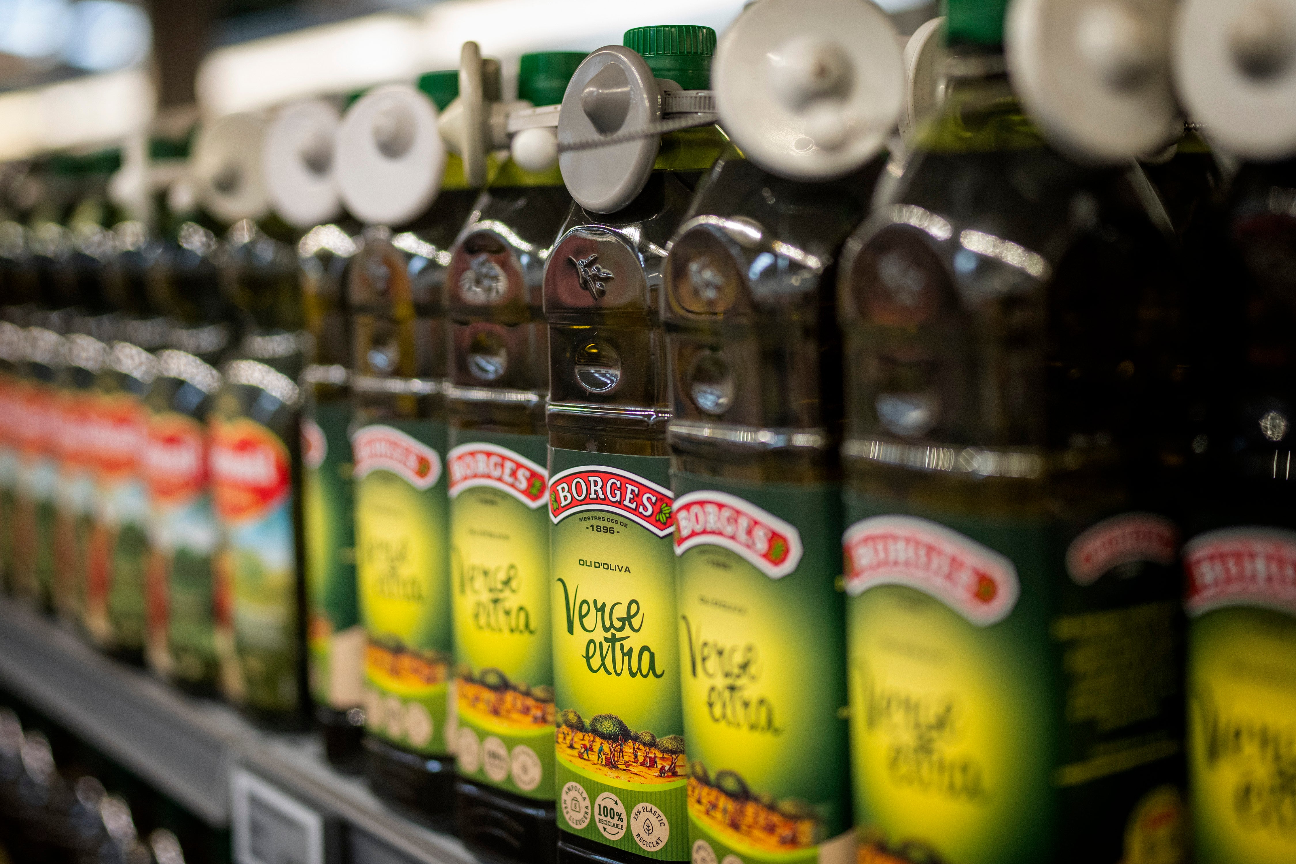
point (x=610, y=706) observed depth - 563 mm
the green and yellow label at (x=500, y=613) observed depth - 608 mm
nearer item, the grey plastic security cap at (x=607, y=115) vs the plastic bottle of olive oil at (x=405, y=438) - the grey plastic security cap
the grey plastic security cap at (x=607, y=115) ↔ the green and yellow label at (x=500, y=613) distance - 179 mm
front-most of the red label banner at (x=931, y=565), the green bottle cap at (x=675, y=52) - the red label banner
point (x=1102, y=645) camera depth - 455 mm
the green bottle cap at (x=675, y=52) to the red label banner at (x=931, y=565) dist - 195 mm
camera depth of point (x=1213, y=656) - 449 mm
